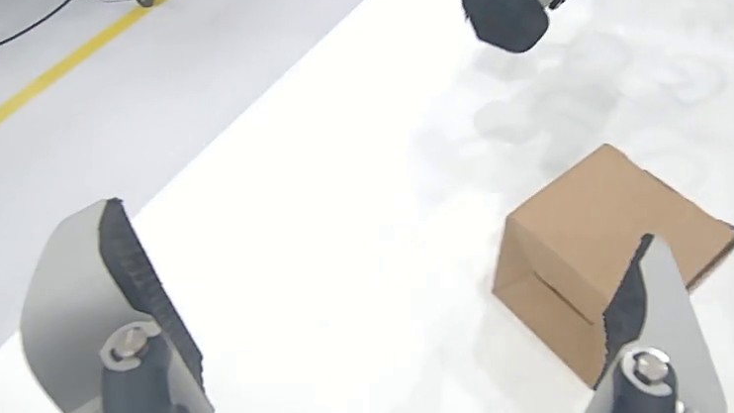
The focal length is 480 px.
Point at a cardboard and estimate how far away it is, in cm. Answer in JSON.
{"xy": [569, 247], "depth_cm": 22.9}
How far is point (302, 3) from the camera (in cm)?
176.6
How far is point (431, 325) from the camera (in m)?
0.29
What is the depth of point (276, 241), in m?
0.34
